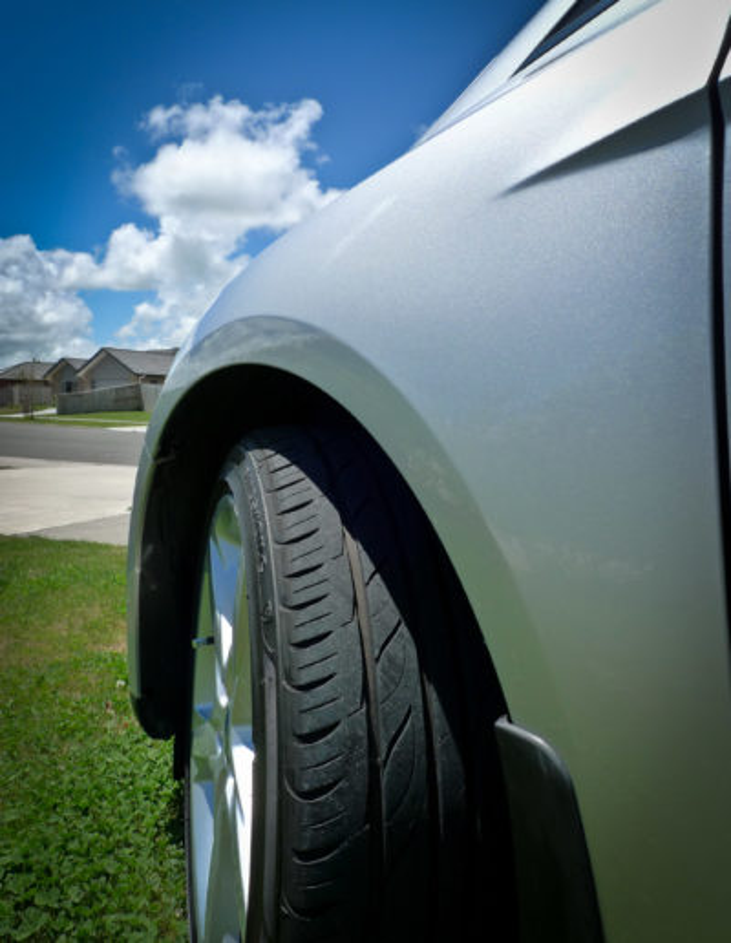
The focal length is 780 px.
### How far does the black wheel arch trim located at 547,843 lie from the point of view of this shot?
A. 61 cm
B. 120 cm
A

### Estimate how far from the lens the front wheel located at 329,706 is.
A. 36 cm
B. 147 cm
C. 72 cm
C

### is the spot at pixel 549,342 nearer to camera compared to the spot at pixel 317,733
A. Yes
B. No
A

### Of the spot at pixel 434,377 and the spot at pixel 728,781, which one is farther from the camera?
A. the spot at pixel 728,781
B. the spot at pixel 434,377
B

### Estimate the true distance between the black wheel arch trim located at 547,843 and the front wheel located at 329,706.
A. 22 cm
B. 14 cm
A

